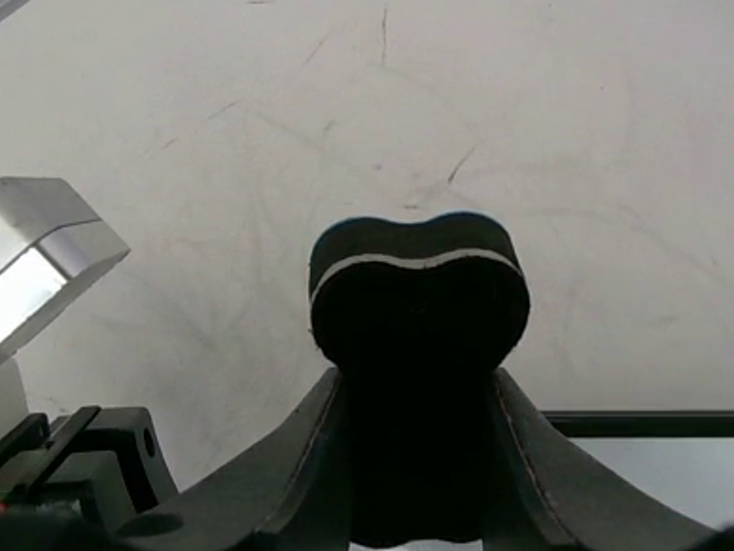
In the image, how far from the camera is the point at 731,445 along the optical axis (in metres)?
0.172

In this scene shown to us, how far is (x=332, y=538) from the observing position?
0.322ft

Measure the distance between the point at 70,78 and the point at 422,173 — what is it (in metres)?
0.206

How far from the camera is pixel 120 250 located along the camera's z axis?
0.167m

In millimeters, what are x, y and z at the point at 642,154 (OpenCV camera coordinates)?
(141, -62, 371)

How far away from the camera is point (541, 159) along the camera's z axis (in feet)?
1.229

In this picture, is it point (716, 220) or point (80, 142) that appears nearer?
point (716, 220)

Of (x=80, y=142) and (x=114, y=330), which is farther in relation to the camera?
(x=80, y=142)

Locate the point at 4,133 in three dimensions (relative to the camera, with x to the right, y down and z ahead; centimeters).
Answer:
(-19.3, -7.5, 41.0)

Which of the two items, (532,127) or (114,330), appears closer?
(114,330)

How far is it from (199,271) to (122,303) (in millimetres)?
39

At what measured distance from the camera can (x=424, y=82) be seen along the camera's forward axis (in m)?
0.401

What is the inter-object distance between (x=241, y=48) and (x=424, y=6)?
0.349 ft

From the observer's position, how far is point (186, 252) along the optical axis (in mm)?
369

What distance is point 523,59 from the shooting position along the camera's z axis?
1.322 ft

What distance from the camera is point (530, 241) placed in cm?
35.6

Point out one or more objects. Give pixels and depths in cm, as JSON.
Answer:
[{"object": "black bone-shaped eraser", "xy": [417, 292], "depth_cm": 12.7}]

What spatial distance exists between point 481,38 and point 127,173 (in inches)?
8.03
